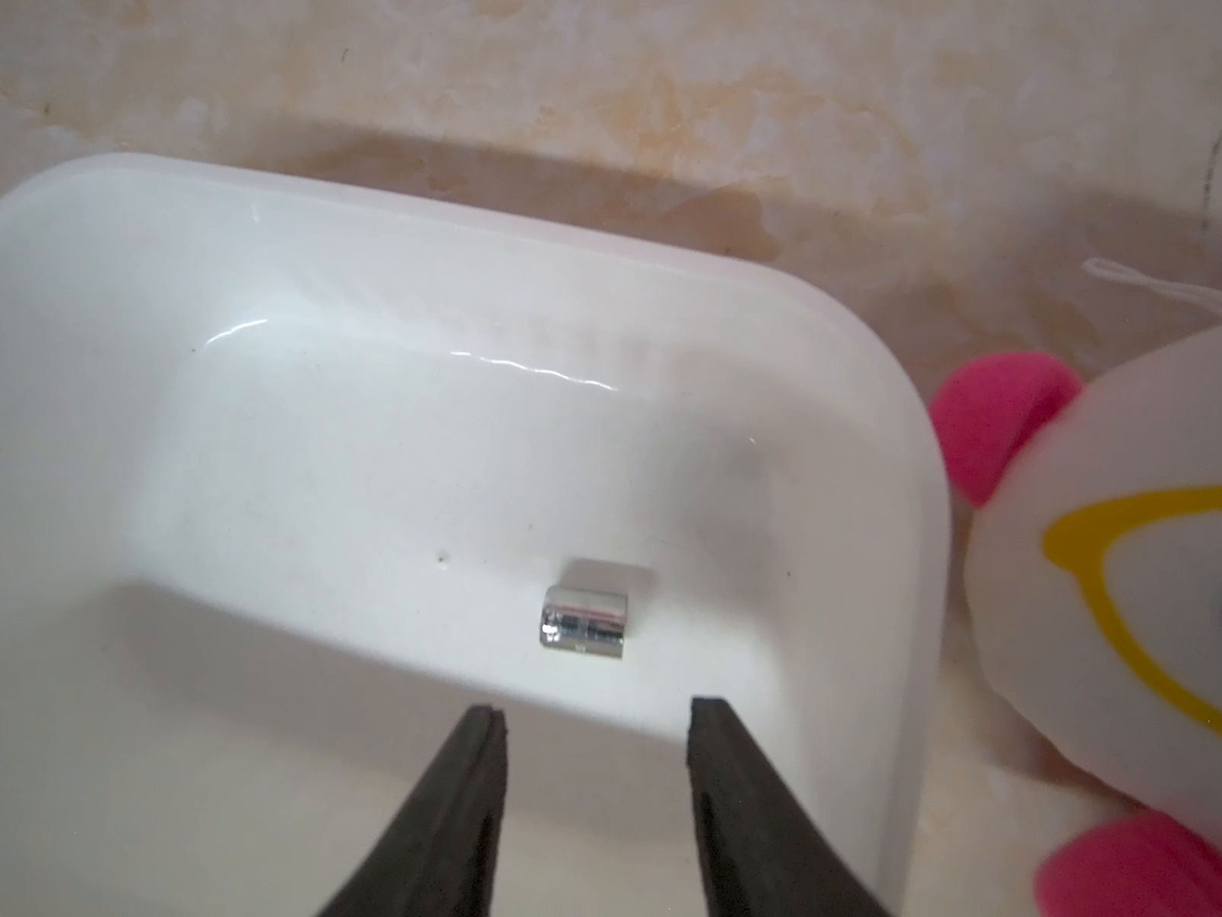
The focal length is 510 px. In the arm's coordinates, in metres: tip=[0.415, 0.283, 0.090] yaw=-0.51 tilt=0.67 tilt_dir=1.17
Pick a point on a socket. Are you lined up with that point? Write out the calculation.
Socket: at (586, 622)
Going straight down, the gripper lands at: (608, 671)
Gap right in the image ≈ -0.006 m
Gap up in the image ≈ 0.015 m
Image right, in the arm's axes = (cos(yaw), sin(yaw)) = (cos(-0.51), sin(-0.51)) = (0.873, -0.488)
Image up, in the arm's axes = (-sin(yaw), cos(yaw)) = (0.488, 0.873)
Move = gap right × image right + gap up × image up = -0.006 × (0.873, -0.488) + 0.015 × (0.488, 0.873) = (0.002, 0.016) m
Target = tip + move = (0.415, 0.283) + (0.002, 0.016) = (0.417, 0.299) m
Length of the move = √(0.002² + 0.016²) = 0.016 m
Lined up (within 0.02 m)? 0.016 < 0.02, so yes
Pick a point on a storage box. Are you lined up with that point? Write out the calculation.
Storage box: at (91, 317)
Going straight down, the gripper lands at: (608, 671)
Gap right in the image ≈ -0.160 m
Gap up in the image ≈ 0.101 m
Image right, in the arm's axes = (cos(yaw), sin(yaw)) = (cos(-0.51), sin(-0.51)) = (0.873, -0.488)
Image up, in the arm's axes = (-sin(yaw), cos(yaw)) = (0.488, 0.873)
Move = gap right × image right + gap up × image up = -0.160 × (0.873, -0.488) + 0.101 × (0.488, 0.873) = (-0.090, 0.166) m
Target = tip + move = (0.415, 0.283) + (-0.090, 0.166) = (0.325, 0.449) m
Length of the move = √((-0.090)² + 0.166²) = 0.189 m
Lined up (within 0.02 m)? 0.189 ≥ 0.02, so no
